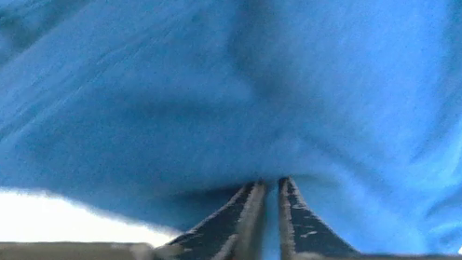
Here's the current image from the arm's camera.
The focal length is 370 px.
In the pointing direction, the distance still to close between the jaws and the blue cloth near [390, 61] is 1.3 inches.
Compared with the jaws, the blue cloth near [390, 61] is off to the right.
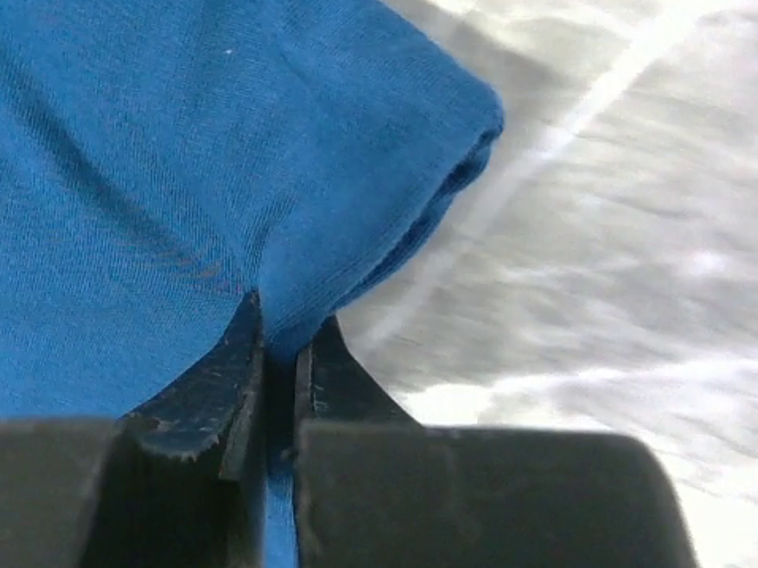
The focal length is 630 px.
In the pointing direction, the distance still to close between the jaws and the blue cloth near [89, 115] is 1.0 inches.
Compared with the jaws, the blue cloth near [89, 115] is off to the left.
